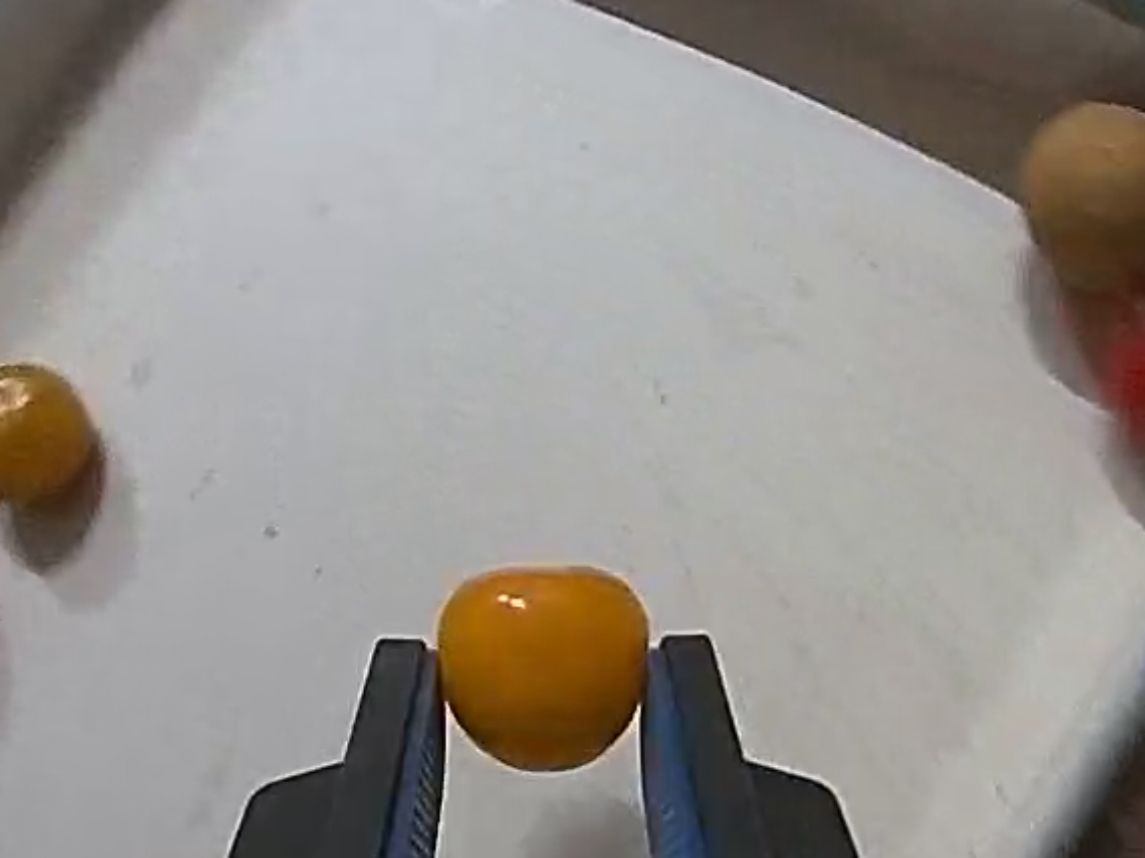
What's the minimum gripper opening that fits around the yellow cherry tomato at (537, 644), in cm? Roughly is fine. About 2 centimetres.
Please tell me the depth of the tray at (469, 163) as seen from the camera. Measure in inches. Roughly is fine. Depth: 8 inches.
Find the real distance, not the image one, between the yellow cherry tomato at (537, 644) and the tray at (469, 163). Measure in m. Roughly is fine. It comes to 0.10 metres.
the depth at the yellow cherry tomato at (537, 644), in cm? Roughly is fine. It's 11 centimetres away.
